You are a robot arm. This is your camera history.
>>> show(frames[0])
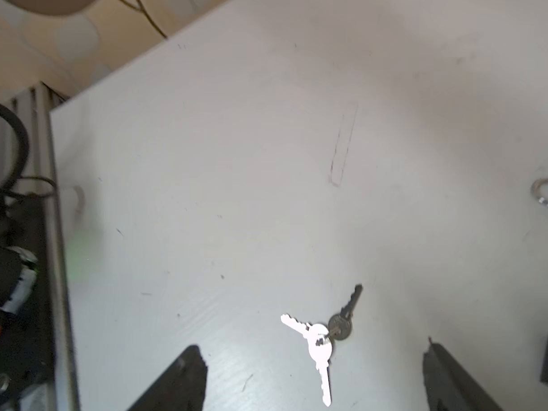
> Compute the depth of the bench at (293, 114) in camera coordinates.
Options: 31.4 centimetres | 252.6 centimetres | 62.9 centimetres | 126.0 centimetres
31.4 centimetres
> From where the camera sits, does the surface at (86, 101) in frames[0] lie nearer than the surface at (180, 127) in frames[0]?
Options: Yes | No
No
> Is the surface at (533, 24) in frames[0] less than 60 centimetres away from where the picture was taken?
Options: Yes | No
Yes
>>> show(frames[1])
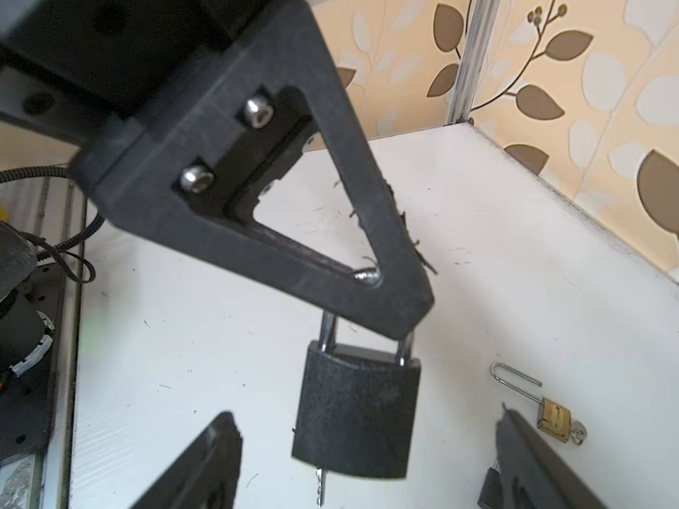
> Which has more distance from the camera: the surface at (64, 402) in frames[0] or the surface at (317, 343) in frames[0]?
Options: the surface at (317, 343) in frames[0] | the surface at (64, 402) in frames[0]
the surface at (64, 402) in frames[0]
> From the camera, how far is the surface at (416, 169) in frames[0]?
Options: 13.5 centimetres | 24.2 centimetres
24.2 centimetres
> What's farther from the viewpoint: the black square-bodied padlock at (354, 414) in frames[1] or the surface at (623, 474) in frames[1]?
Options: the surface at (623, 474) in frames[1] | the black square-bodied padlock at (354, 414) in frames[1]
the surface at (623, 474) in frames[1]
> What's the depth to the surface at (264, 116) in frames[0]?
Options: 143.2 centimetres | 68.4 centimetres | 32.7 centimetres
32.7 centimetres
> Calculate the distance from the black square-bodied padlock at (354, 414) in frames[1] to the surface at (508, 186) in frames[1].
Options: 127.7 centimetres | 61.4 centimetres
61.4 centimetres
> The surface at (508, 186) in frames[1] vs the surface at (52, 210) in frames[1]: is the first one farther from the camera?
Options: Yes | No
Yes
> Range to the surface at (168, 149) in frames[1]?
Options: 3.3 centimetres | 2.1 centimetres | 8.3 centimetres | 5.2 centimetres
8.3 centimetres
